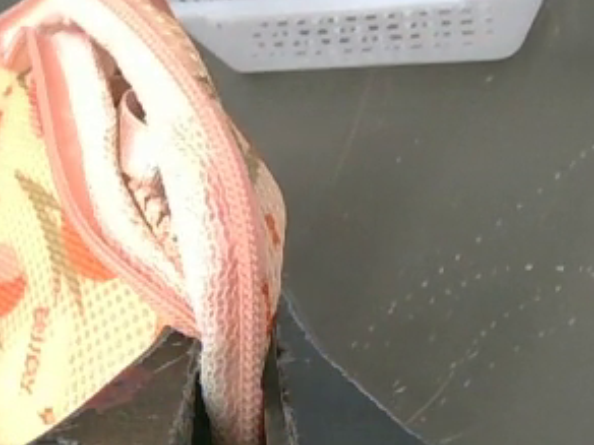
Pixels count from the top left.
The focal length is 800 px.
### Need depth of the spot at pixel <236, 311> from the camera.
The camera is 101 mm from the spot at pixel <236, 311>.

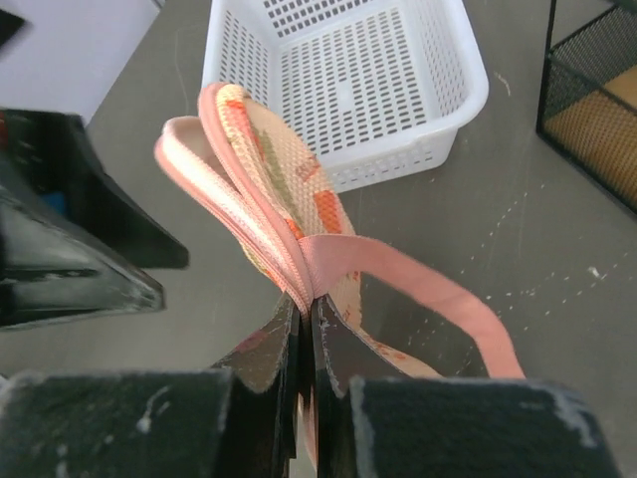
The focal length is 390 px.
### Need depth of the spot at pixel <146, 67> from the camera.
The camera is 701 mm from the spot at pixel <146, 67>.

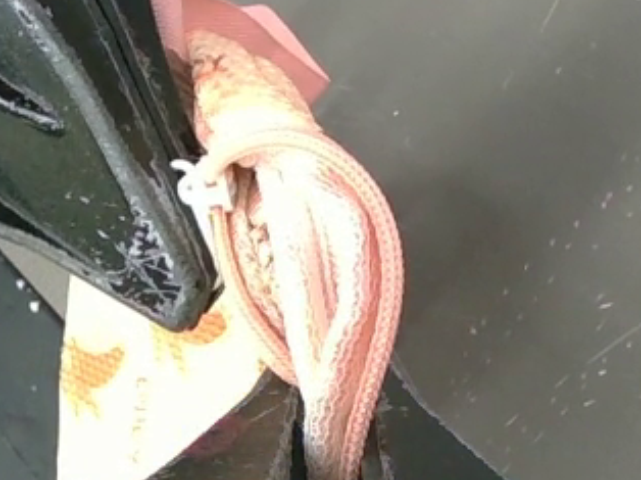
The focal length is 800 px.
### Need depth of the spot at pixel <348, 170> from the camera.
The camera is 101 mm from the spot at pixel <348, 170>.

